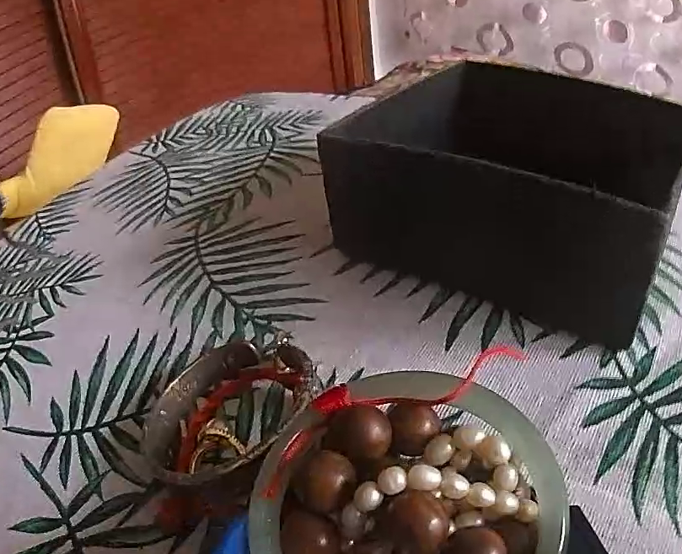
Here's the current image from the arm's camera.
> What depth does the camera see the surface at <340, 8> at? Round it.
126 cm
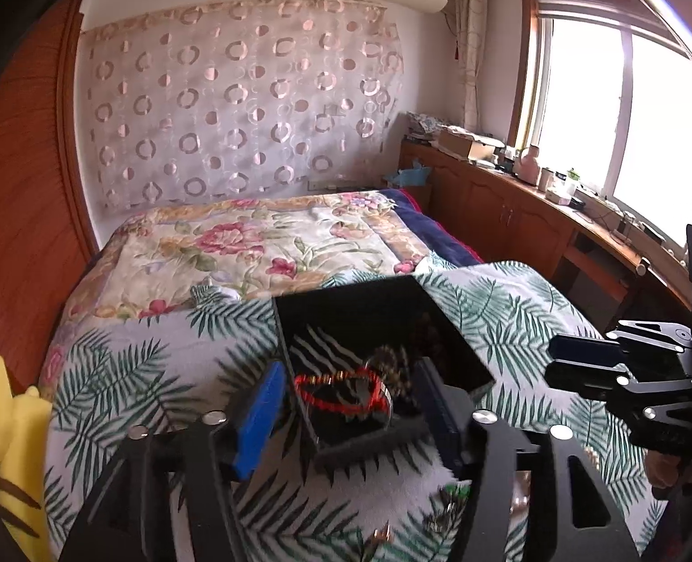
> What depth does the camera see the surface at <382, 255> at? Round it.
93 cm
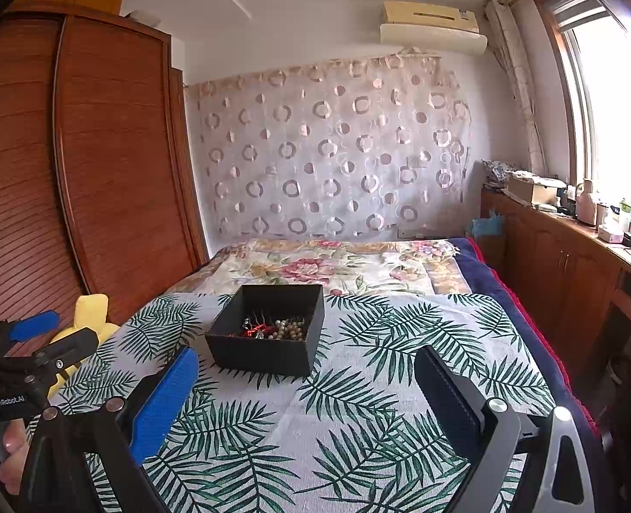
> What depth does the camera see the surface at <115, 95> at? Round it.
74 cm
